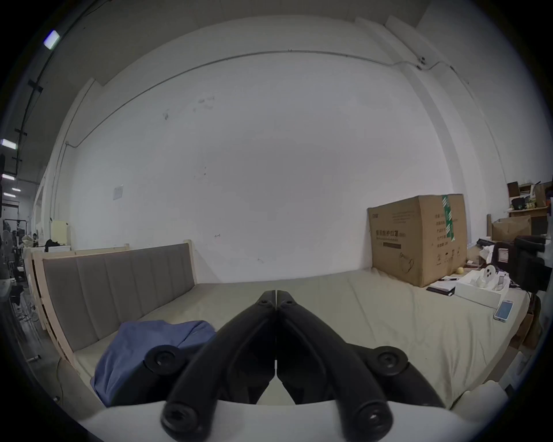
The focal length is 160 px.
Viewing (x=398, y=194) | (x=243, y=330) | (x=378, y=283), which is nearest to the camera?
(x=243, y=330)

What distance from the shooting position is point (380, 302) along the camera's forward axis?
1.955ft

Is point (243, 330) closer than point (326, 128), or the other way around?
point (243, 330)

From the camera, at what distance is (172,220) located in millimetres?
1299

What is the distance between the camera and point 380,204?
123.9 cm

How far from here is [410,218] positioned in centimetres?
71.8

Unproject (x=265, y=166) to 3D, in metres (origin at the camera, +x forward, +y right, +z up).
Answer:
(1.293, -0.090, 0.452)

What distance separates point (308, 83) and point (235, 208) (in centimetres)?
154.4

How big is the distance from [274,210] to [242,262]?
485 mm

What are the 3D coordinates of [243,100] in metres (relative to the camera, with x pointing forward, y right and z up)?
(1.342, -0.333, 1.235)

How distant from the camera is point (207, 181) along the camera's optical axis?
1.306 metres

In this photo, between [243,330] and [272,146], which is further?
[272,146]

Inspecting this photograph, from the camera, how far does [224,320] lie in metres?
0.632

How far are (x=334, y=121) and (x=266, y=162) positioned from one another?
769mm

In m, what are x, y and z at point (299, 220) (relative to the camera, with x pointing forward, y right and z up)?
(1.262, 0.174, 0.011)

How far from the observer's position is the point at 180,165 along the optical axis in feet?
4.349

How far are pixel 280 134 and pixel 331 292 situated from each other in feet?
4.229

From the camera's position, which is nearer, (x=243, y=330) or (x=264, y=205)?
(x=243, y=330)

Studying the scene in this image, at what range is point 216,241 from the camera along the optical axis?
1.276 m

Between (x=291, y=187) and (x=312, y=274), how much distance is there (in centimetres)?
71.6

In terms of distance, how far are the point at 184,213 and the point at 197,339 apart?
112.3 centimetres

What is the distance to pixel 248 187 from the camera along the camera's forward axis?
4.230ft

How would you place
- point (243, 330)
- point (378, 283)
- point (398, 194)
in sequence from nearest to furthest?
point (243, 330) < point (378, 283) < point (398, 194)
